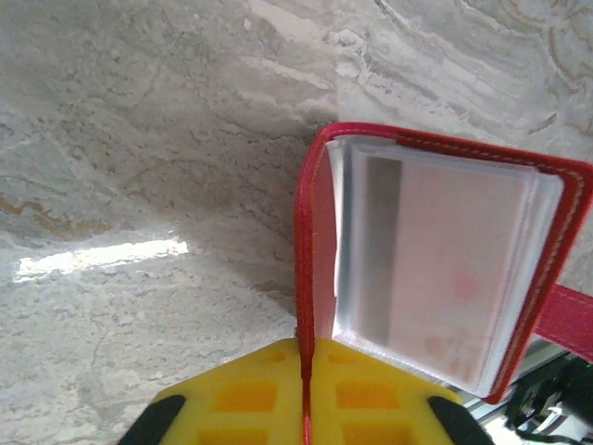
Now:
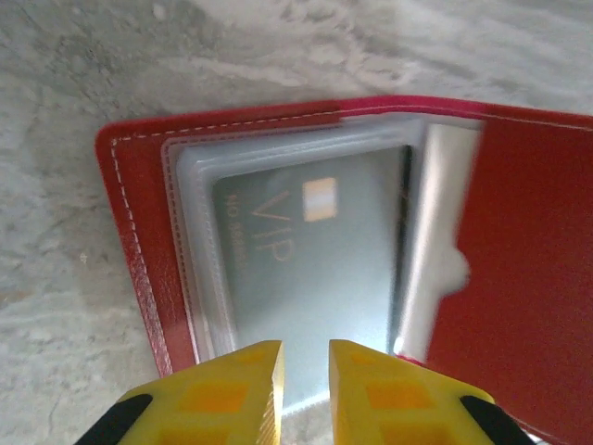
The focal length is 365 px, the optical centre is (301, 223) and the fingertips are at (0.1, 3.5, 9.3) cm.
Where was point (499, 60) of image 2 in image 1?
[453, 90]
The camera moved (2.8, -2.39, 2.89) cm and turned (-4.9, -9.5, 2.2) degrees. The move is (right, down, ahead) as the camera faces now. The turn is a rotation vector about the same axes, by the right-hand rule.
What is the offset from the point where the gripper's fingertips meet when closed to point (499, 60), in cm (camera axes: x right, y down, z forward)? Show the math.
Match in image 1: (453, 90)
Lens distortion: small
With the camera's turn undone = (453, 90) rotated by (4.9, 9.5, -2.2) degrees = (531, 31)
Shift in x = 531 - 499 = 32 px
Pixels from centre = 531 - 301 = 230 px
Depth = (focal length * move right - pixels from centre * move ahead) / shift = (365 * 2.8 - 230 * 2.89) / 32 = (1022 - 664.7) / 32 = 357.3 / 32 = 11.2 cm
Right of the camera = (x - centre x) * depth / focal length = (499 - 301) * 11.2 / 365 = 6.1 cm
Down from the camera = (y - centre y) * depth / focal length = (60 - 223) * 11.2 / 365 = -5.0 cm
From the fingertips = (right, down, depth) - fingertips = (6.1, -5.0, 11.2) - (0.1, 3.5, 9.3) = (6.0, -8.5, 1.9) cm
Would closing now pinch that exact spot? no
